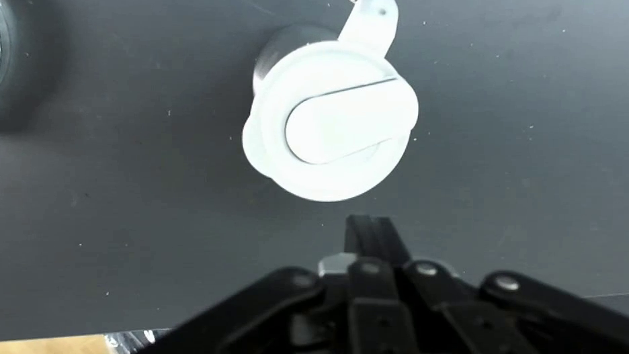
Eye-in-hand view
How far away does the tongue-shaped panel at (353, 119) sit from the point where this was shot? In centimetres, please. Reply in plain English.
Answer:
In camera coordinates, the tongue-shaped panel at (353, 119) has a depth of 26.2 centimetres.
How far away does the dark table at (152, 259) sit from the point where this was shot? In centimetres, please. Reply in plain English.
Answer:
In camera coordinates, the dark table at (152, 259) has a depth of 54.8 centimetres.
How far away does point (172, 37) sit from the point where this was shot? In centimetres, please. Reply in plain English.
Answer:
In camera coordinates, point (172, 37) has a depth of 47.8 centimetres.
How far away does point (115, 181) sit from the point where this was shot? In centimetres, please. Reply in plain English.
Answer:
In camera coordinates, point (115, 181) has a depth of 51.7 centimetres.
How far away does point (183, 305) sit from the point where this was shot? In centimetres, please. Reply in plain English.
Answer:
In camera coordinates, point (183, 305) has a depth of 56.9 centimetres.
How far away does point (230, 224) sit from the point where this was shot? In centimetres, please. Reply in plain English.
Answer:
In camera coordinates, point (230, 224) has a depth of 54.2 centimetres.
